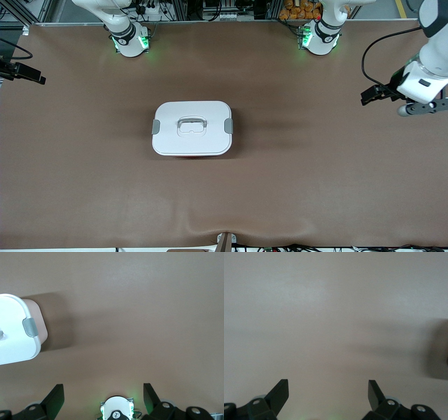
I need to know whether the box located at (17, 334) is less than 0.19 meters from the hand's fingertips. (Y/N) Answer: N.
